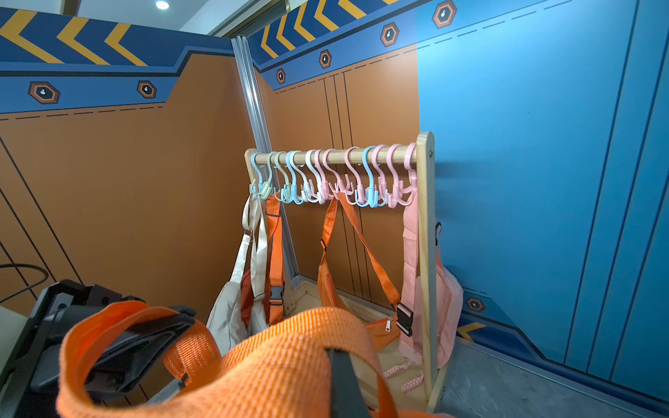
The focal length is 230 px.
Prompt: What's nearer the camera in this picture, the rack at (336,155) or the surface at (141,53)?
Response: The rack at (336,155)

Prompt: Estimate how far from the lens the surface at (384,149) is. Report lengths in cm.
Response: 43 cm

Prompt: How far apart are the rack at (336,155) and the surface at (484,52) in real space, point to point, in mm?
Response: 350 mm

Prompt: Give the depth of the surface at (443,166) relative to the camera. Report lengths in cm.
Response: 58 cm

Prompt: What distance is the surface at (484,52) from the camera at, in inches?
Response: 18 in

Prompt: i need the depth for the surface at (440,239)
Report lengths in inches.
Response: 26 in

